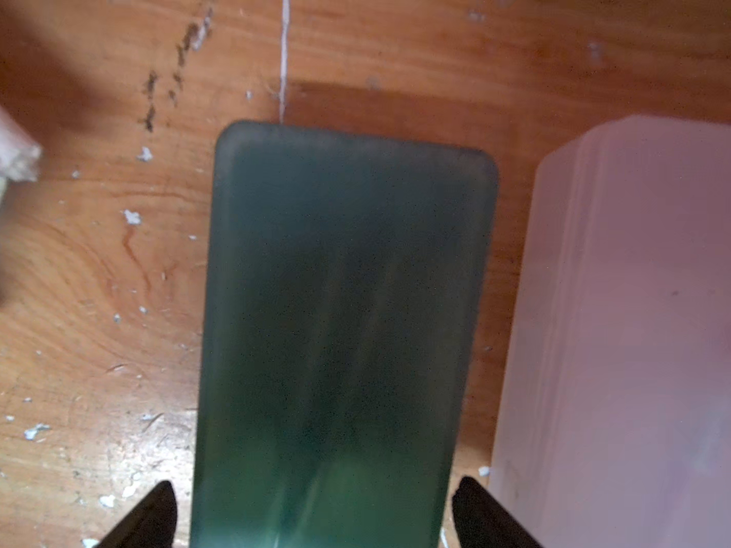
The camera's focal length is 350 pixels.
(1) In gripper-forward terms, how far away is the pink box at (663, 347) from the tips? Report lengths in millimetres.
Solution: Something like 28 mm.
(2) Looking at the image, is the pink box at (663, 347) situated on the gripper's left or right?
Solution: The answer is right.
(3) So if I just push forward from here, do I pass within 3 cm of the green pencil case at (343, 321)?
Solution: nope
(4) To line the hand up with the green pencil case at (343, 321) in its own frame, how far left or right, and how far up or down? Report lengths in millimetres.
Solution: Move 5 mm right and 48 mm up.
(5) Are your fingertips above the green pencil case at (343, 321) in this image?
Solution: Nope.
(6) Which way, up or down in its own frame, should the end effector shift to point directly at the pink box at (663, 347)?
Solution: It's up in the gripper's frame.
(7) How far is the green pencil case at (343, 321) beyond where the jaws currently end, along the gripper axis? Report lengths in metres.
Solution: Approximately 0.008 m.
